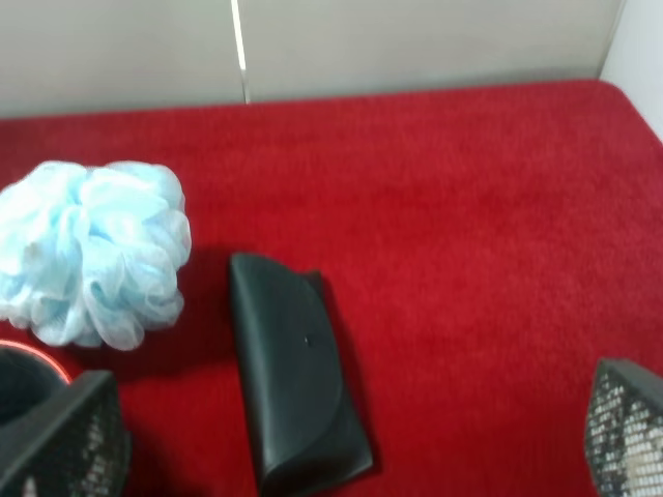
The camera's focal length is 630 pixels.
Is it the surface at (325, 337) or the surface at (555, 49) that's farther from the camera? The surface at (555, 49) is further away.
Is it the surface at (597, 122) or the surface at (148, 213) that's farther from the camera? The surface at (597, 122) is further away.
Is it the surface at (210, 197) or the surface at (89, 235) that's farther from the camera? The surface at (210, 197) is further away.
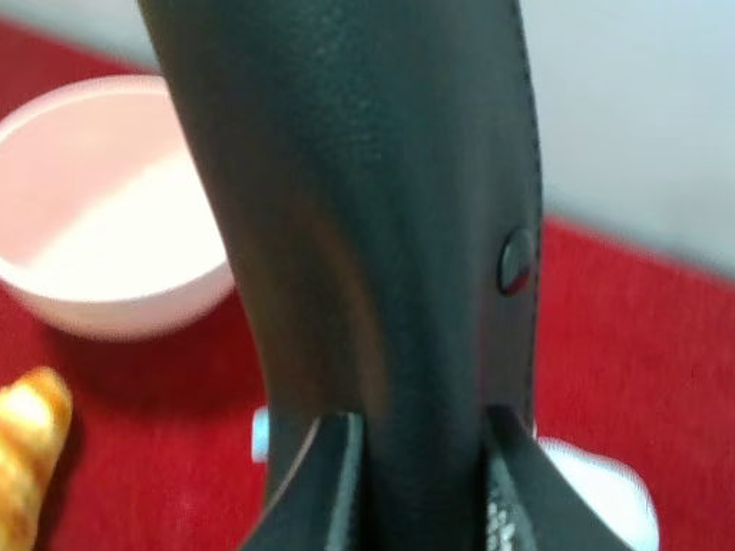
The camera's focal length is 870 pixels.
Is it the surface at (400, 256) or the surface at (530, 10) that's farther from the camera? The surface at (530, 10) is further away.
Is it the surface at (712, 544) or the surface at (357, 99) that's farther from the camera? The surface at (712, 544) is further away.
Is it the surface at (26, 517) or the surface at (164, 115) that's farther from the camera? The surface at (164, 115) is further away.
